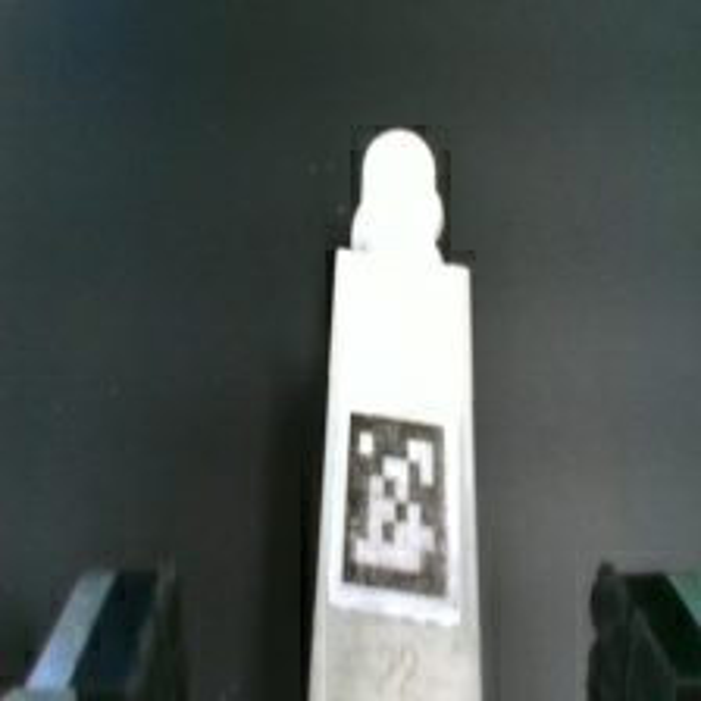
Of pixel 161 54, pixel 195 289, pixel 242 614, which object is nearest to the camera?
pixel 242 614

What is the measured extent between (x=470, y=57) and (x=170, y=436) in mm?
117

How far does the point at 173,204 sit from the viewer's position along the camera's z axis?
0.146m

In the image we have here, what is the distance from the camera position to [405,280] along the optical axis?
0.107m

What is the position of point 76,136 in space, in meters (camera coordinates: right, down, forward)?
(-0.085, -0.036, 0.151)

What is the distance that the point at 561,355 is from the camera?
14.0 cm

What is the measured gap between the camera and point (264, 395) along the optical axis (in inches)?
5.20

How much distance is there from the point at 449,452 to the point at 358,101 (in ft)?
0.281

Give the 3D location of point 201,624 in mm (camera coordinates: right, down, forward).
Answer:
(-36, 37, 117)

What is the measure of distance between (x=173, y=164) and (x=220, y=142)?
1.4 cm

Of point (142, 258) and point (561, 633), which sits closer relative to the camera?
point (561, 633)

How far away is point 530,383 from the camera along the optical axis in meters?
0.137

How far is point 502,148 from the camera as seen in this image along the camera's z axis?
15.8 cm

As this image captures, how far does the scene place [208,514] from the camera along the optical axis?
0.405 ft

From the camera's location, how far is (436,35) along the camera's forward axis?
169 mm

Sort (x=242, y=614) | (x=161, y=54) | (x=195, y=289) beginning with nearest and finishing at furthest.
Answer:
(x=242, y=614)
(x=195, y=289)
(x=161, y=54)

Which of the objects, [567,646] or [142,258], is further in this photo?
[142,258]

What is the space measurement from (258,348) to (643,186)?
12.3 centimetres

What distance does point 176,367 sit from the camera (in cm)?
13.3

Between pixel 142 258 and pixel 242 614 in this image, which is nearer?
pixel 242 614

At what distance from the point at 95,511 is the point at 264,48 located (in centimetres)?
9.5

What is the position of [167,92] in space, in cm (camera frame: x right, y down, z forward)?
(-5.9, -4.5, 15.7)

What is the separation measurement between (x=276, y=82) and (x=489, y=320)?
0.080 m
